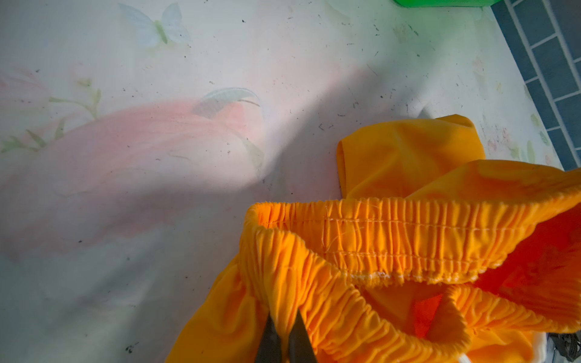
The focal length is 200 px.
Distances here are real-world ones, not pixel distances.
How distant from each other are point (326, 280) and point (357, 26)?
271 mm

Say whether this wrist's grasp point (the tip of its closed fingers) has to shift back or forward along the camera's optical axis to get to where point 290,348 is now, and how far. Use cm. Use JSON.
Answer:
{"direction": "back", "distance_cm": 2.5}

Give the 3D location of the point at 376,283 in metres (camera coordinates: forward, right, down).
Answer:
(0.118, 0.055, 0.047)

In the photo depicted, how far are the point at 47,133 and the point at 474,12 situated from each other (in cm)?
60.1

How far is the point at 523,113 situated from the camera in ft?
1.36

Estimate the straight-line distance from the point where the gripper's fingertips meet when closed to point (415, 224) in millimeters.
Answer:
81

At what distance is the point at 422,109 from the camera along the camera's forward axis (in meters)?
0.27

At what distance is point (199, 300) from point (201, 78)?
0.499 ft

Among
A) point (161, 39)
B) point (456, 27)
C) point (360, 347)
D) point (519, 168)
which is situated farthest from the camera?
point (456, 27)

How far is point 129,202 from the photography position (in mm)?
129

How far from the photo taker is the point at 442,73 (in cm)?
30.3

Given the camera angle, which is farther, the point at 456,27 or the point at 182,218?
the point at 456,27

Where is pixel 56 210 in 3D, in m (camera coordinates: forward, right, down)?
(0.115, -0.129, 0.006)

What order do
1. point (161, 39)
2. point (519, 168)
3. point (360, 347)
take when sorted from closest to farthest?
1. point (360, 347)
2. point (519, 168)
3. point (161, 39)

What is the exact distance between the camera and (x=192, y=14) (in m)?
0.16

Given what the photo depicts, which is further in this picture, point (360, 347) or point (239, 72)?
point (239, 72)

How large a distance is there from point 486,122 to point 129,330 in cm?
52.5

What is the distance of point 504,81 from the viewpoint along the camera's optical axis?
0.39 meters

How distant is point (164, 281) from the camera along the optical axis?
0.13m

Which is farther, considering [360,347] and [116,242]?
[116,242]

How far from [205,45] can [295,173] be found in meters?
0.12

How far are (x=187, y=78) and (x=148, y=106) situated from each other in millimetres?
35

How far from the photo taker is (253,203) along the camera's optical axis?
0.16 m

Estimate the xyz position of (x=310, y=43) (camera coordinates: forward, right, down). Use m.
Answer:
(0.204, 0.027, -0.144)

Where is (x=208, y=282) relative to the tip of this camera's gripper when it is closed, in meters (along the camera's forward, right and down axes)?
(0.049, -0.052, 0.005)

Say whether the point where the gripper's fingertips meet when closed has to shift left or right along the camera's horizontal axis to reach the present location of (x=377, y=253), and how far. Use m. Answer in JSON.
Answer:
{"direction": "right", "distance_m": 0.054}

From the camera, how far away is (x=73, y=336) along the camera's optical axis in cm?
11.3
